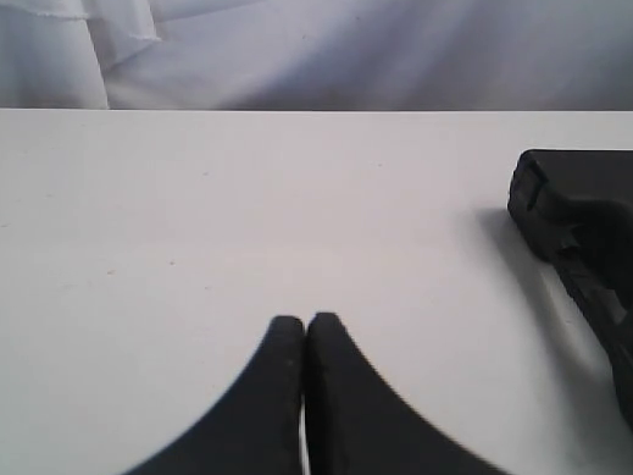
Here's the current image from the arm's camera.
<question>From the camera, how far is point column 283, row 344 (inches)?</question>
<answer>Roughly 4.0 in.</answer>
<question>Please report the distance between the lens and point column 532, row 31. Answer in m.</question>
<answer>I'd estimate 0.834 m.</answer>
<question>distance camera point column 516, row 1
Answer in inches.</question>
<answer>I'd say 32.0 in.</answer>
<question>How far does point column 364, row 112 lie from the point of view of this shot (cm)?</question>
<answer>Roughly 66.9 cm.</answer>
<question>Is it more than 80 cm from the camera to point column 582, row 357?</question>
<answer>nope</answer>
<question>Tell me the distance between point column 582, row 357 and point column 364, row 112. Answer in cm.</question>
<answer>38.2 cm</answer>
